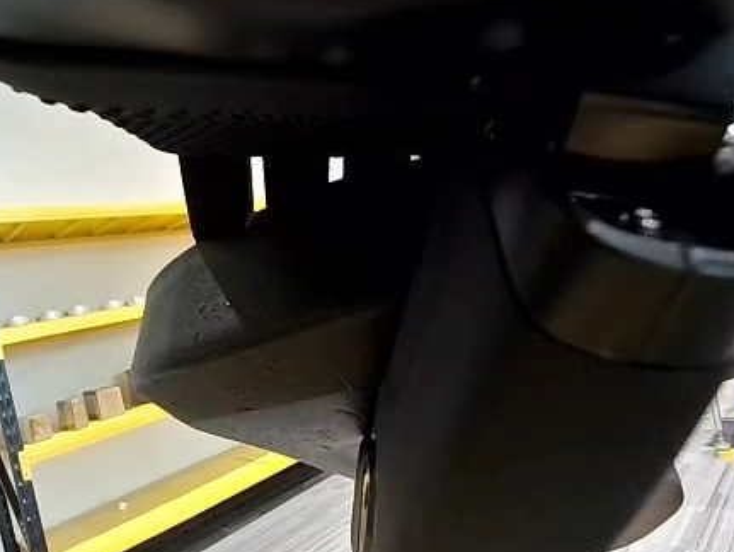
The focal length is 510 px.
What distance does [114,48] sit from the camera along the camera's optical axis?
58mm

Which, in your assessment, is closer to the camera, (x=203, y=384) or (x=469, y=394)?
(x=469, y=394)

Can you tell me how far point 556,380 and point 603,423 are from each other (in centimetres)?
1.0

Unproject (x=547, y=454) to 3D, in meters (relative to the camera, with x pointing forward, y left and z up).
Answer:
(0.075, -0.025, -0.025)

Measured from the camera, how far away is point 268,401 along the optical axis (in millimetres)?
108

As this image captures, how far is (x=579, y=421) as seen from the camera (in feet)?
0.233

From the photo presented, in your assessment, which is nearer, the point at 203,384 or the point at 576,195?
the point at 576,195

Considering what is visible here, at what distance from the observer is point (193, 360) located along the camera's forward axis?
0.104 m

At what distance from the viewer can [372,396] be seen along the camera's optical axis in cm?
10.3

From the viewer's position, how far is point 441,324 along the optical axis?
0.074 meters

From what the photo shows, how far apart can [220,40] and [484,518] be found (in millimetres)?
79

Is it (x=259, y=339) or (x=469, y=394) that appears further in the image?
(x=259, y=339)

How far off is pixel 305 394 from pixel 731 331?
72 millimetres

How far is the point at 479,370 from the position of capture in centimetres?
7.0

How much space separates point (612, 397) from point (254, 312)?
0.205ft

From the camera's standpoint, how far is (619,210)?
59 mm

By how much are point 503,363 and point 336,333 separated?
33 mm

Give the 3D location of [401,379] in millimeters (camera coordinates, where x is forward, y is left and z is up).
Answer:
(85, -5, -17)

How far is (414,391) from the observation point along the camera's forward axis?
0.270 feet

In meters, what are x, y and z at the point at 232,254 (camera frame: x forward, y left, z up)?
(0.111, 0.030, 0.005)

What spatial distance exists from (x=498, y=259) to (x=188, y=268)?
0.082 m
